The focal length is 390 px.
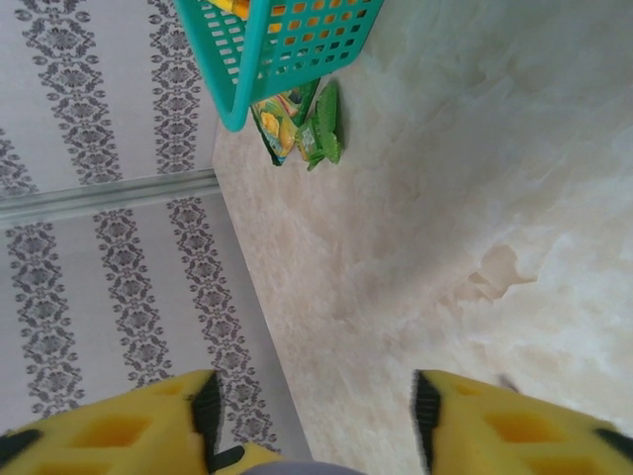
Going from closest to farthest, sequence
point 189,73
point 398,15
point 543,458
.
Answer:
point 543,458
point 398,15
point 189,73

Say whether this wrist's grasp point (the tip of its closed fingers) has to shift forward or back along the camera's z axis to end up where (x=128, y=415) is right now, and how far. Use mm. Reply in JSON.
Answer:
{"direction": "back", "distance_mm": 23}

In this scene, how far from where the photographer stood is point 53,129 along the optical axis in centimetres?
56.5

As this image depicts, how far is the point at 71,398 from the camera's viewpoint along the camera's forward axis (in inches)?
23.84

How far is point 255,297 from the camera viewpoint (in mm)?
764

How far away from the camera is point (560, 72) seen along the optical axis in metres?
0.172

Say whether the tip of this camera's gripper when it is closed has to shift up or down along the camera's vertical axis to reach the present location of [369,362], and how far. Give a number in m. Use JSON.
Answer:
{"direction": "down", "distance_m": 0.085}

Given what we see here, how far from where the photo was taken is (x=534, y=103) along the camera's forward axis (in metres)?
0.185

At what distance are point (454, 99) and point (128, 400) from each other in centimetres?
22.2

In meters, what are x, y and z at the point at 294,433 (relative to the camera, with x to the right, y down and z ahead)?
(-0.040, 0.341, 0.687)

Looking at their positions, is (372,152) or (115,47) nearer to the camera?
(372,152)

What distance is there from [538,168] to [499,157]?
0.074 feet

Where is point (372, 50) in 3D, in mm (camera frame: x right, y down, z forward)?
(40, -138, 280)

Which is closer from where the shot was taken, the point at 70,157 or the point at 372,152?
the point at 372,152

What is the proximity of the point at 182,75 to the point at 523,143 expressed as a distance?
1.674 ft

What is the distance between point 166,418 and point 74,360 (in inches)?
27.08

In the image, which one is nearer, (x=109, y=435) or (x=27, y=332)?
(x=109, y=435)

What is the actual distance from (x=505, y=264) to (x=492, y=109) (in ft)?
0.282

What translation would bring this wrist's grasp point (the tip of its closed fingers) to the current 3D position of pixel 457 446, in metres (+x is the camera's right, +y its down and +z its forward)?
(0.024, 0.000, -0.027)

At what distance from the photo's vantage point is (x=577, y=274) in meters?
0.185

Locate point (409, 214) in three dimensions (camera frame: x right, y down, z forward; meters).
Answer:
(0.068, -0.020, 0.284)

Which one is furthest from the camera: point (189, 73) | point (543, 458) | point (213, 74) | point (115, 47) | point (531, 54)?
point (189, 73)

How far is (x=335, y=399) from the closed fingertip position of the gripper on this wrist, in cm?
42.7

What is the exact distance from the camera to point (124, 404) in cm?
7.2

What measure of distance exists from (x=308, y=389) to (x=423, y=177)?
16.29 inches

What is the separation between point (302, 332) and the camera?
0.540 metres

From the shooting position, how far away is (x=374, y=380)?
0.387 meters
